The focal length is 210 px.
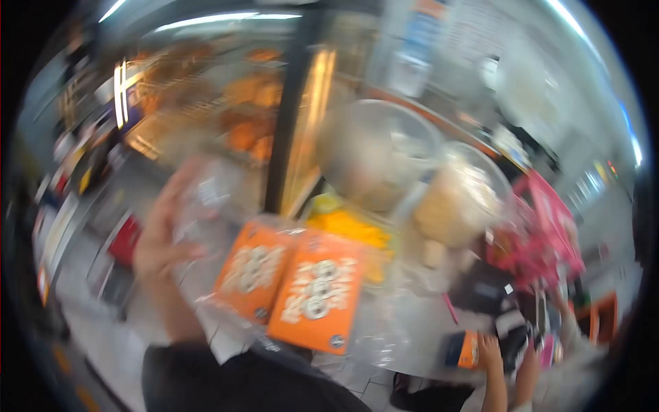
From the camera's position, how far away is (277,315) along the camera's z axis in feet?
0.85

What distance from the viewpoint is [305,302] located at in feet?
0.91

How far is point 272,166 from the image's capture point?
13.72 inches

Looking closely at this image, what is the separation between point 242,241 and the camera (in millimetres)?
370

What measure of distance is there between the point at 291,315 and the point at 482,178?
26.37 inches

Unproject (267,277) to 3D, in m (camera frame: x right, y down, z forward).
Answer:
(-0.102, 0.112, 0.345)

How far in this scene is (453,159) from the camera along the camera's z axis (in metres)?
0.54

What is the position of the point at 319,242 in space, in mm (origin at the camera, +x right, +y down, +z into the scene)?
(-10, 47, 329)

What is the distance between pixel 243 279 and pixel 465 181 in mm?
638

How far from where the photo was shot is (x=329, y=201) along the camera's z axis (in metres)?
0.61

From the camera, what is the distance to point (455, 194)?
1.815 ft

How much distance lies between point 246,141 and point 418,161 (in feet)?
1.62

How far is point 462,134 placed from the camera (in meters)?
1.19

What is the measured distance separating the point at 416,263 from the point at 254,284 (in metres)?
0.43

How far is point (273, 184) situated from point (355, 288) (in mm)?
226

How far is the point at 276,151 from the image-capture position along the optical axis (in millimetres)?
327

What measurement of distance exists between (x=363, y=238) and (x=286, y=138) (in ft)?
1.11

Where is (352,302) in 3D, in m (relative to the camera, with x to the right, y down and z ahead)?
(0.038, 0.131, 0.288)
